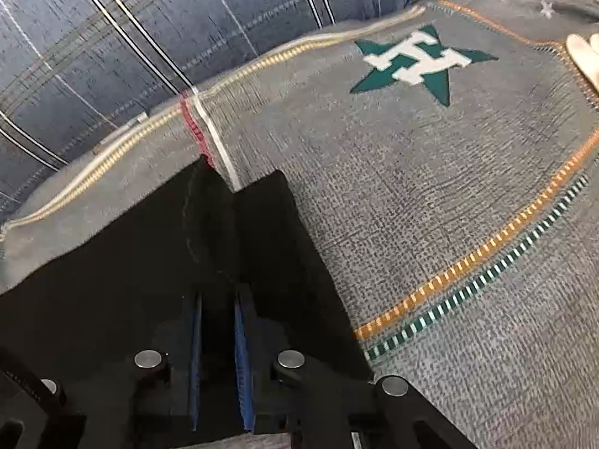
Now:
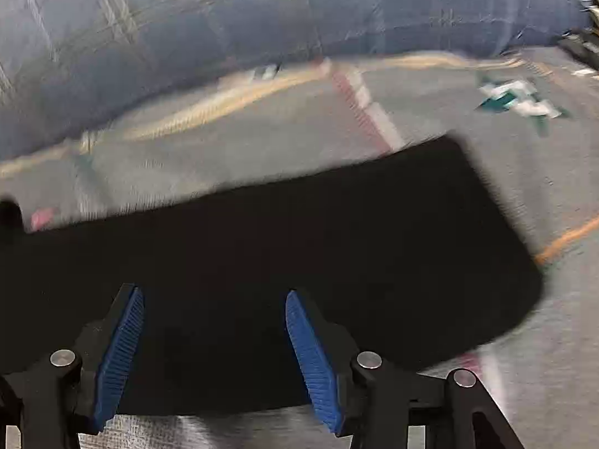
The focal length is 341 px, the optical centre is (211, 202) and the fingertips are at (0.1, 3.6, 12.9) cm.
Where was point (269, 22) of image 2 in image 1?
[120, 68]
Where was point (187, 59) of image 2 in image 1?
[64, 127]
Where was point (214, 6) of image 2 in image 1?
[65, 70]
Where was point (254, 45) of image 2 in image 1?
[115, 94]
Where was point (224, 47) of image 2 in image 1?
[91, 105]
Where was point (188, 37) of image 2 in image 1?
[57, 106]
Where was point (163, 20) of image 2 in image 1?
[29, 98]
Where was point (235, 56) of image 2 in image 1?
[104, 111]
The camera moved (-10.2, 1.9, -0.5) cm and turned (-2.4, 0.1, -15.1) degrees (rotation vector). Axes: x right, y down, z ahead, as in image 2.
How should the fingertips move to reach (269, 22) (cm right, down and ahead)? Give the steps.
In image 1: (120, 68)
Lens distortion: too large to triangulate
Depth ~ 28.6 cm
Right of the camera ~ 5.5 cm
Down from the camera ~ -17.0 cm
Offset = (right, down, depth) - fingertips = (5.5, -17.0, 28.6) - (0.1, 3.6, 12.9) = (5.4, -20.6, 15.7) cm
Between the fingers? no
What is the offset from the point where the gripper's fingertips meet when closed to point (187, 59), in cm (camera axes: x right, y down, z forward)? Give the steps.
In image 1: (64, 127)
Lens distortion: too large to triangulate
Depth ~ 31.6 cm
Right of the camera ~ -2.3 cm
Down from the camera ~ -14.1 cm
Offset = (right, down, depth) - fingertips = (-2.3, -14.1, 31.6) - (0.1, 3.6, 12.9) = (-2.4, -17.7, 18.7) cm
Between the fingers? no
